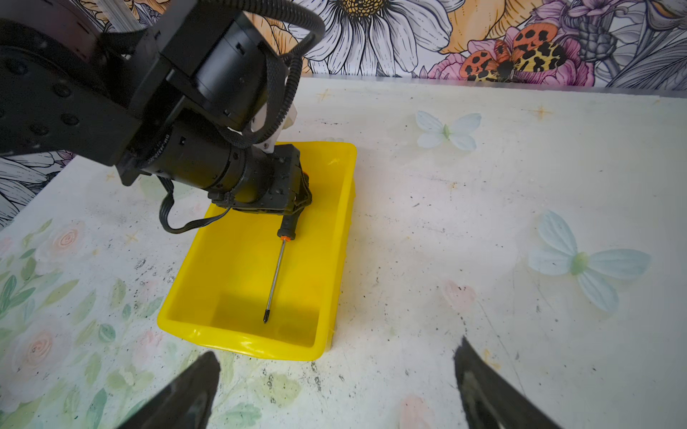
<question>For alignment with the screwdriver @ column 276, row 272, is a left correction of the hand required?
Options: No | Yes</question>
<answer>Yes</answer>
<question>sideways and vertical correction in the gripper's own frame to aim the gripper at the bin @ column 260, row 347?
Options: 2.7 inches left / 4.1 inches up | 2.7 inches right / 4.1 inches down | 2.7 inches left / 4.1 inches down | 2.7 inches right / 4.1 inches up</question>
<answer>2.7 inches left / 4.1 inches down</answer>
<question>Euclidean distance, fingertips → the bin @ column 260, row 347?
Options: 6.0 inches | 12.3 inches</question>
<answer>6.0 inches</answer>
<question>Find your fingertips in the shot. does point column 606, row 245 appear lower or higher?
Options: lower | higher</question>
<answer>higher</answer>
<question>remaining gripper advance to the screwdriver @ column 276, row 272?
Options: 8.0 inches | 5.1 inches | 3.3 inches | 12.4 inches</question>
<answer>8.0 inches</answer>
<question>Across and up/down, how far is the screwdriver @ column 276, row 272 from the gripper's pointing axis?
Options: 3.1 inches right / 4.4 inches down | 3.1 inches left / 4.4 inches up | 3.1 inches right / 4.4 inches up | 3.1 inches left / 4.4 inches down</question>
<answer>3.1 inches left / 4.4 inches down</answer>
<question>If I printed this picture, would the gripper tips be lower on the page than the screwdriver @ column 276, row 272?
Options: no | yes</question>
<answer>yes</answer>
